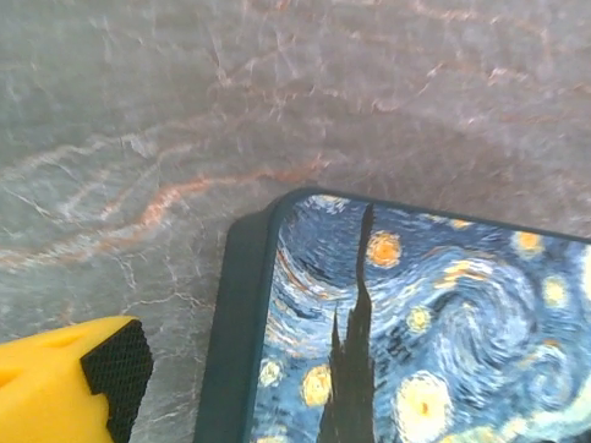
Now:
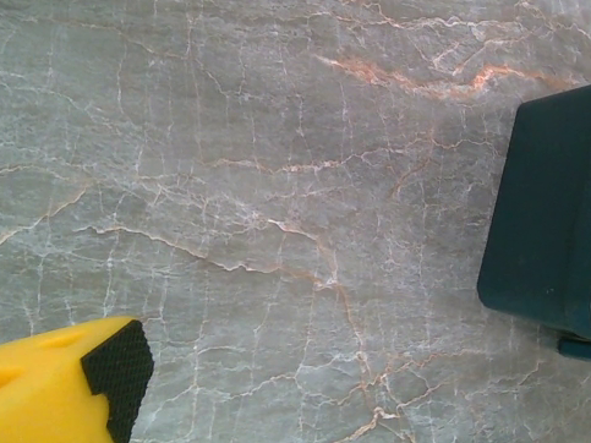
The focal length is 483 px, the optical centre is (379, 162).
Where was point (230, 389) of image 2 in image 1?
out of view
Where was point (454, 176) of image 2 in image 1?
hidden
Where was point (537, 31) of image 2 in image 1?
[253, 113]
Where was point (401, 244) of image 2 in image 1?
out of view
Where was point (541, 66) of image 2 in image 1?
[265, 160]
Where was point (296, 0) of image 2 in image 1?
out of view
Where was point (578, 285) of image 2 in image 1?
out of view
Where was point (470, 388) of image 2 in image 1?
out of view
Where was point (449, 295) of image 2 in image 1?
out of view
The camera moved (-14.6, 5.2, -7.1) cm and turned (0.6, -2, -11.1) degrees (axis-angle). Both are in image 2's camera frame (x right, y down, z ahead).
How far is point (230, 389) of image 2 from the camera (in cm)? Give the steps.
In image 1: out of view, so can't triangulate
Depth ≈ 19.2 cm
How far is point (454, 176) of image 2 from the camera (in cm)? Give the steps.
In image 1: hidden, so can't triangulate
Depth ≈ 25.8 cm
